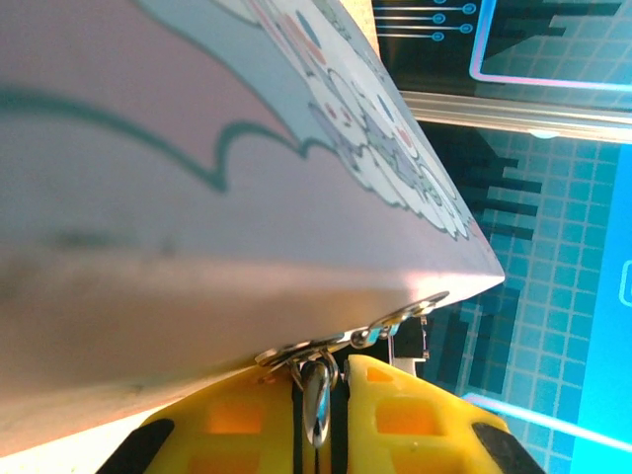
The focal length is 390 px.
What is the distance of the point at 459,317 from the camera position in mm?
662

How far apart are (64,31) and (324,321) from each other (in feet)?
0.175

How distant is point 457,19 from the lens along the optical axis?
1.767ft

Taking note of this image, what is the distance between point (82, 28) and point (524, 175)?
0.761 meters

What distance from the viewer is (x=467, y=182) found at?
70.8cm

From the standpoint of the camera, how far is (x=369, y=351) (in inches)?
8.08

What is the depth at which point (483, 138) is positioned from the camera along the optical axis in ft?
2.349

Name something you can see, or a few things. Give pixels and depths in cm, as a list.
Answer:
- pale blue-and-pink cartoon-printed tin box (197, 197): 4.2 cm

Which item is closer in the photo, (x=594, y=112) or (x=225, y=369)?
(x=225, y=369)

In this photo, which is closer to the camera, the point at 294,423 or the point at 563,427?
the point at 294,423

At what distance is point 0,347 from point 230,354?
0.032 m

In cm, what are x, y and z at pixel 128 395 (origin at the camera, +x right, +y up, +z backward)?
(-2.9, -2.5, -5.9)

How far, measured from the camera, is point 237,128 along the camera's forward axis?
53mm

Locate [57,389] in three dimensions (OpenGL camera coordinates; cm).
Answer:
(-3.0, -1.8, -4.4)

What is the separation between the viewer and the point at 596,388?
1.923ft

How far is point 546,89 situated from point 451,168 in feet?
0.637

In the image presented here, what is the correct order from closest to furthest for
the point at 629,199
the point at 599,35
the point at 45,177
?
the point at 45,177 → the point at 599,35 → the point at 629,199

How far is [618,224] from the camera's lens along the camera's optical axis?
62.6cm
